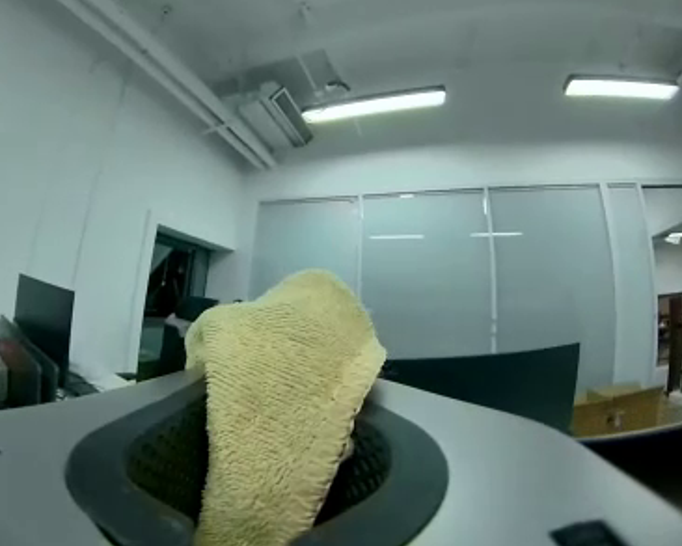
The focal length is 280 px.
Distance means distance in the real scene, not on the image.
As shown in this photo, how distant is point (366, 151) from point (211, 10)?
6.677 feet

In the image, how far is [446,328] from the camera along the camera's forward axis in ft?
8.288

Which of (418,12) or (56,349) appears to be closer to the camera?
(56,349)

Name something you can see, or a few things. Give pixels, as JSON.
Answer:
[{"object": "cloth", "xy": [278, 414]}]

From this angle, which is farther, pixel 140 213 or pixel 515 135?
pixel 515 135

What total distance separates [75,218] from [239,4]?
2151 mm

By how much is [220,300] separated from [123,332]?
1380mm

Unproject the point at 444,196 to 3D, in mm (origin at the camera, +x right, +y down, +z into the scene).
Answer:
(999, -693, 2617)

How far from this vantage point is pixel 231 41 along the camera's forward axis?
6.329 ft

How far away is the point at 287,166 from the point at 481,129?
2.111 meters

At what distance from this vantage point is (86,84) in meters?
1.120

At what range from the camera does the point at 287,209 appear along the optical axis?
2969mm

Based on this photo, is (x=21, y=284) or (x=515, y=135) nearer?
(x=21, y=284)

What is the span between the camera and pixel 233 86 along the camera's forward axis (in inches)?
96.34

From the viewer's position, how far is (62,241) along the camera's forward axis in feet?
3.927

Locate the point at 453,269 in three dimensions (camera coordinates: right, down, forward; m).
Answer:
(1.012, -0.016, 2.554)

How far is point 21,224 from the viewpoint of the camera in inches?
36.50

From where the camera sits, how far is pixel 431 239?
2.617m
